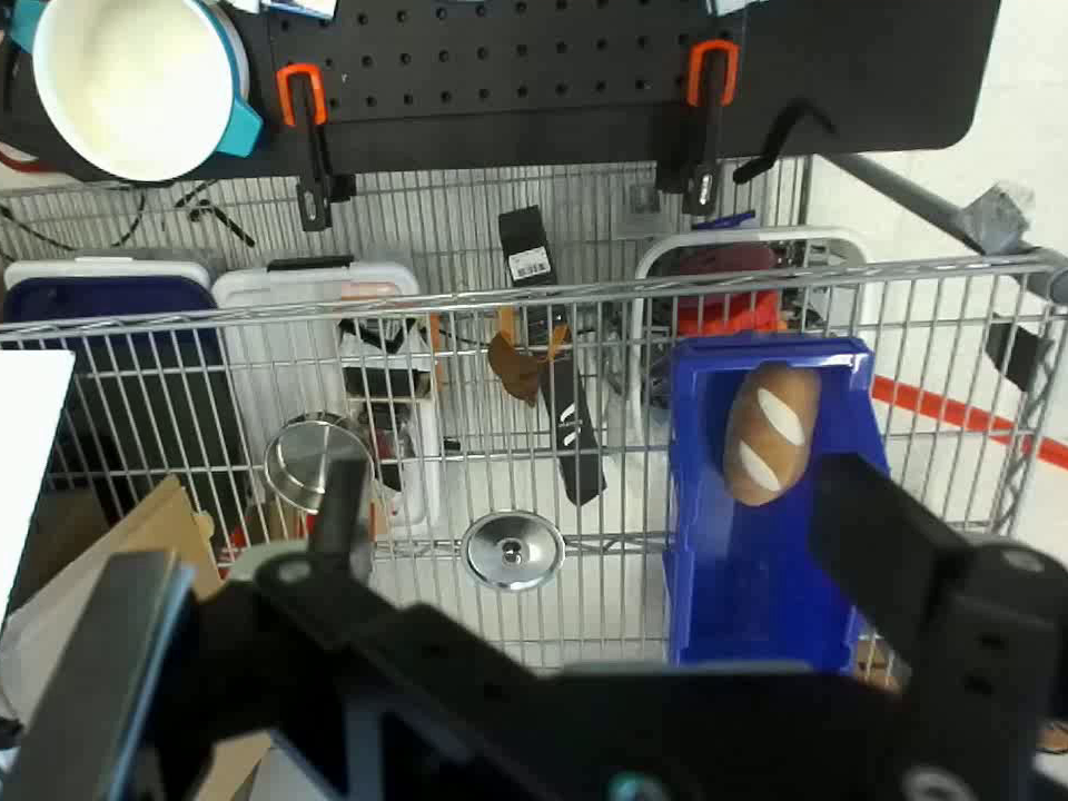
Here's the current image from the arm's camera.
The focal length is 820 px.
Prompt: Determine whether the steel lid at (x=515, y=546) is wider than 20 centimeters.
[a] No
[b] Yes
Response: [a]

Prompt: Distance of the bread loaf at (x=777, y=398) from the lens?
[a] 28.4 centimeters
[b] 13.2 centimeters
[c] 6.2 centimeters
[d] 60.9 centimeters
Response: [d]

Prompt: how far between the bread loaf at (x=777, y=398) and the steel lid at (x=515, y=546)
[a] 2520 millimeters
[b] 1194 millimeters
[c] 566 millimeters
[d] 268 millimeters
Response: [d]

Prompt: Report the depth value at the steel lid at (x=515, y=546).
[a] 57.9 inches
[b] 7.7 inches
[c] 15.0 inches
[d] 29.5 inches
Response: [d]

